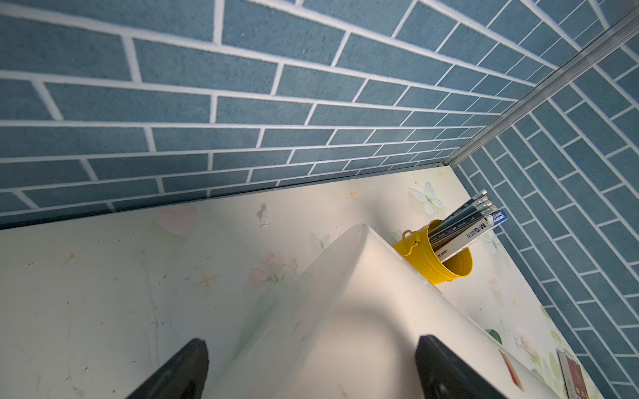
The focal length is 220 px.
What lateral offset separates the yellow bucket at (413, 247) from the gripper's fingertips in centimeters? No need to be exact. Format: JSON Use signs: + is right.
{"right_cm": 17}
In gripper-forward terms, how far away is the yellow bucket at (413, 247) from the tips in centimeters? No need to be exact. Format: JSON
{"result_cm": 25}
